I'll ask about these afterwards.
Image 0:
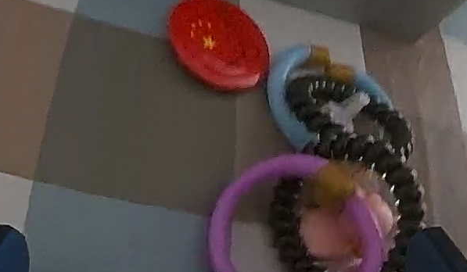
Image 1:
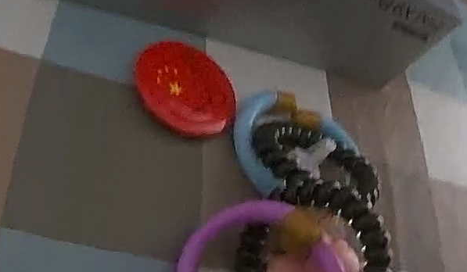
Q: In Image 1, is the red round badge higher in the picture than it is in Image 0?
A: no
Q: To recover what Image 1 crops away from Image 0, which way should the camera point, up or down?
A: down
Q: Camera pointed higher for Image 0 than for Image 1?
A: no
